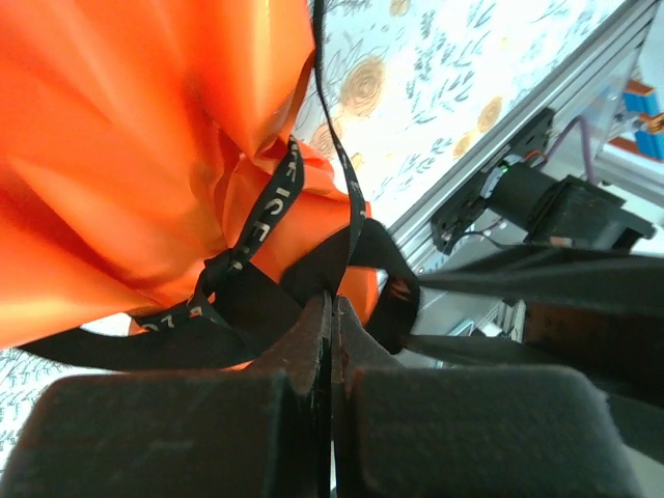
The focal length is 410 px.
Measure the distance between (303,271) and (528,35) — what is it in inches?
12.68

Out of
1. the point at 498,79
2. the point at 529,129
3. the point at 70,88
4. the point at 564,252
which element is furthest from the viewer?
the point at 529,129

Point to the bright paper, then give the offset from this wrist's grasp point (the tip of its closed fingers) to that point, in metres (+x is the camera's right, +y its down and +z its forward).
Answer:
[135,135], offset (-0.064, -0.056, -0.018)

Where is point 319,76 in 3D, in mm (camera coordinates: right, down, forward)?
(-5, -98, 230)

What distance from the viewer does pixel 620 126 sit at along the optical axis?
0.65 m

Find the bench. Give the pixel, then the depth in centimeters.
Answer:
(436, 84), 30.6 centimeters

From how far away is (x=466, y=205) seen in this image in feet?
1.46

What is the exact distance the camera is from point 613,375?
176mm

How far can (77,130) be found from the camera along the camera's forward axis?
0.12 metres

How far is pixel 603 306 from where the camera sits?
159mm

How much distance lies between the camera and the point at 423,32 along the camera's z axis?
266 millimetres

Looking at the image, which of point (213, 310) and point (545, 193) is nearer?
point (213, 310)

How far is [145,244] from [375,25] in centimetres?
18.3

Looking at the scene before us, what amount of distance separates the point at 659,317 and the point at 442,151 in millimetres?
238

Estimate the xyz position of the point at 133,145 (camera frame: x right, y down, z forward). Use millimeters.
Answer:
(-64, -34, 133)

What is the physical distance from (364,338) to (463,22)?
275mm

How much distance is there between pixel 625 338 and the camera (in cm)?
17.4

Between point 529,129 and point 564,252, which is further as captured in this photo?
point 529,129

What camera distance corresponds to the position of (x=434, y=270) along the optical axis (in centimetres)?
51.2
